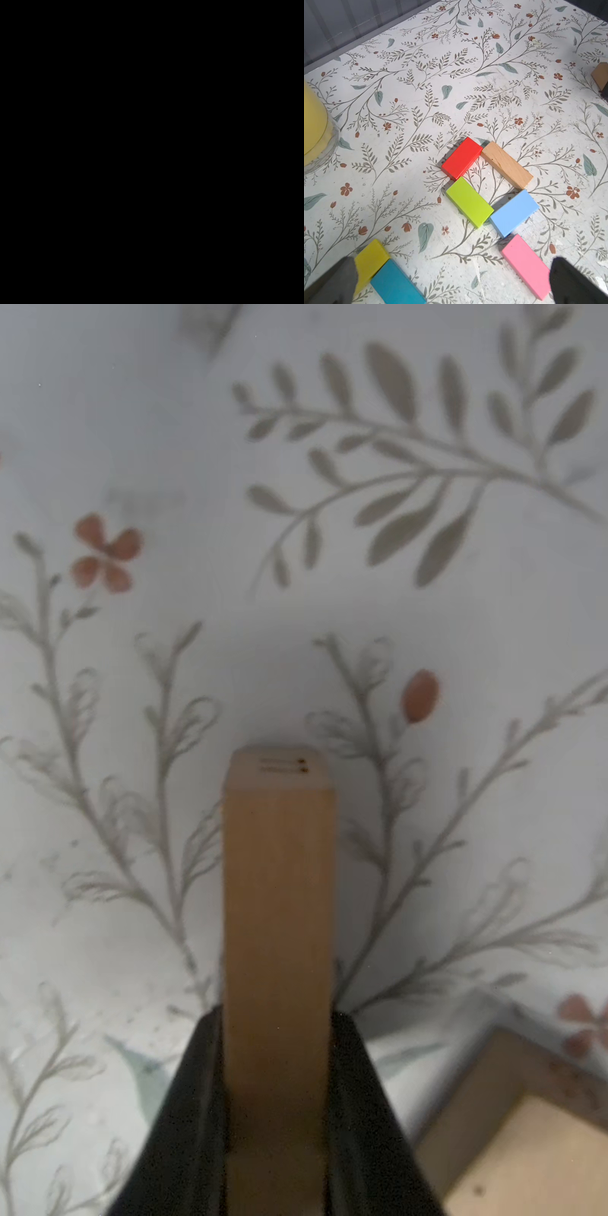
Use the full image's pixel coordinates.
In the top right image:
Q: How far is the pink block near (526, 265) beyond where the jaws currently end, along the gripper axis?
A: 0.091 meters.
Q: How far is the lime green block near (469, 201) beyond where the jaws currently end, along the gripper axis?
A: 0.147 meters.
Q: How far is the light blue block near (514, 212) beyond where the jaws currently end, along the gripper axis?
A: 0.137 meters.
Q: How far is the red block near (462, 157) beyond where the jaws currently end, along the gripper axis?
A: 0.195 meters.
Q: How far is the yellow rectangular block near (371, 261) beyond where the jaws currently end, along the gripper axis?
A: 0.095 meters.
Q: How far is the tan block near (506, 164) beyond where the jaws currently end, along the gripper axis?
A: 0.188 meters.
